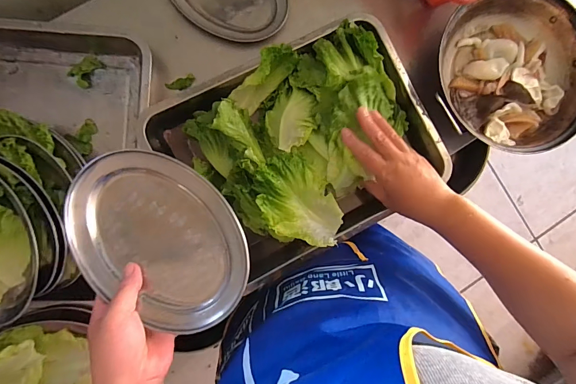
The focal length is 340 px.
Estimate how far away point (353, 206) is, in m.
0.46
